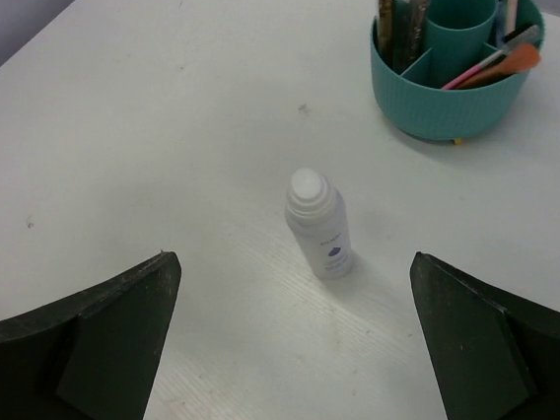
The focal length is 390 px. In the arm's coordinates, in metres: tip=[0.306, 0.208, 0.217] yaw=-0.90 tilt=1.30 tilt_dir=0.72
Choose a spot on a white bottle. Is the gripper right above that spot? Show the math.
White bottle: at (314, 210)
Spot straight below the gripper: (337, 335)
Offset right in the image ≈ -0.001 m
Offset up in the image ≈ 0.058 m
Image right, in the arm's axes = (cos(yaw), sin(yaw)) = (cos(-0.90), sin(-0.90)) = (0.622, -0.783)
Image up, in the arm's axes = (-sin(yaw), cos(yaw)) = (0.783, 0.622)
Move = offset right × image right + offset up × image up = -0.001 × (0.622, -0.783) + 0.058 × (0.783, 0.622) = (0.045, 0.037) m
New position = tip + move = (0.306, 0.208) + (0.045, 0.037) = (0.351, 0.245) m
Length of the move = √(0.045² + 0.037²) = 0.058 m
Lined up (within 0.02 m)? 0.058 ≥ 0.02, so no
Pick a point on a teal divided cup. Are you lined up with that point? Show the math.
Teal divided cup: at (460, 15)
Spot straight below the gripper: (337, 335)
Offset right in the image ≈ 0.134 m
Offset up in the image ≈ 0.270 m
Image right, in the arm's axes = (cos(yaw), sin(yaw)) = (cos(-0.90), sin(-0.90)) = (0.622, -0.783)
Image up, in the arm's axes = (-sin(yaw), cos(yaw)) = (0.783, 0.622)
Move = offset right × image right + offset up × image up = 0.134 × (0.622, -0.783) + 0.270 × (0.783, 0.622) = (0.295, 0.063) m
New position = tip + move = (0.306, 0.208) + (0.295, 0.063) = (0.601, 0.271) m
Length of the move = √(0.295² + 0.063²) = 0.302 m
Lined up (within 0.02 m)? 0.302 ≥ 0.02, so no
